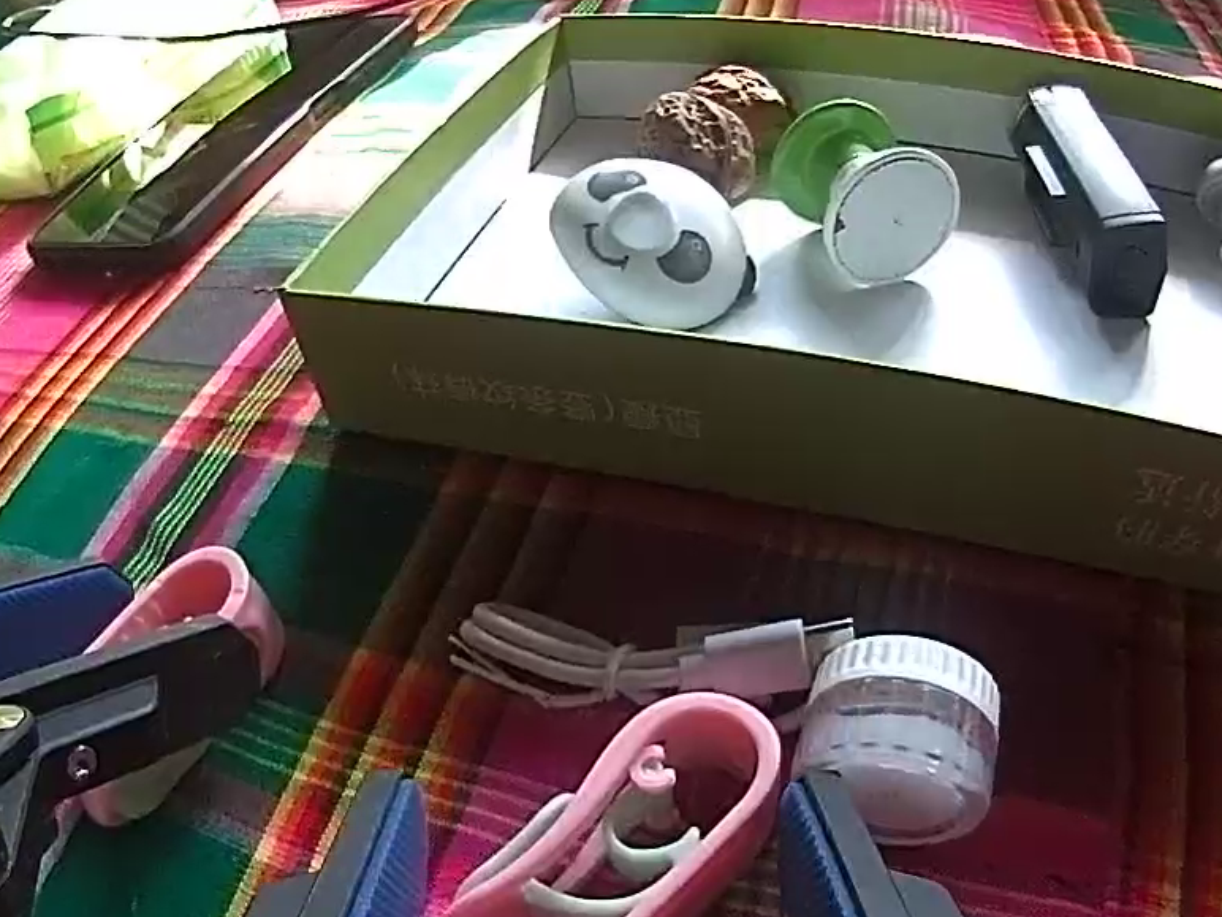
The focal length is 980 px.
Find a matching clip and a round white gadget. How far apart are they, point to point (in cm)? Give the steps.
Matching clip: at (621, 821), depth ≈ 12.6 cm
Round white gadget: at (903, 715), depth ≈ 11.8 cm
Difference in the image plane ≈ 3.9 cm
Depth difference = 12.6 - 11.8 = 0.8 cm
Distance = √(difference in the image plane² + depth difference²) = √(3.9² + 0.8²) = 4.0 cm
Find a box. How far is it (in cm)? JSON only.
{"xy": [798, 399], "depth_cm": 14.9}
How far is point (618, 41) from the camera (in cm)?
25.4
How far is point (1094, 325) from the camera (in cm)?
19.3
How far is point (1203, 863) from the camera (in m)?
0.119
